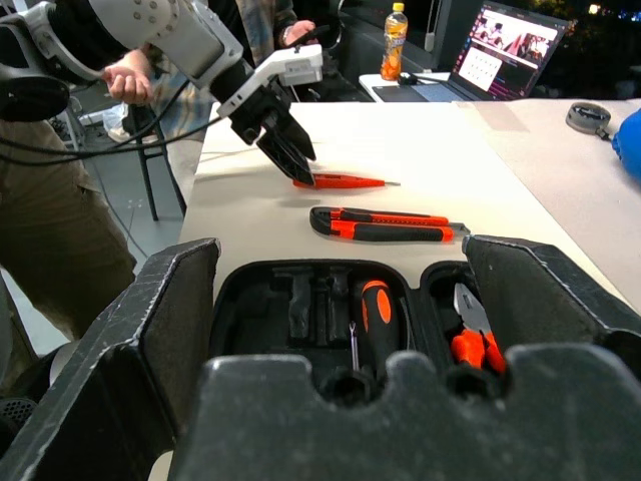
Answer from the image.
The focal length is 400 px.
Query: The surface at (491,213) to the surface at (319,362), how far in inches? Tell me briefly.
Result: Best guess: 10.1 inches.
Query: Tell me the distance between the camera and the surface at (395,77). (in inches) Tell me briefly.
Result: About 43.2 inches.
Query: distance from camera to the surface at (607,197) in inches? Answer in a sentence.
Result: It's 17.1 inches away.
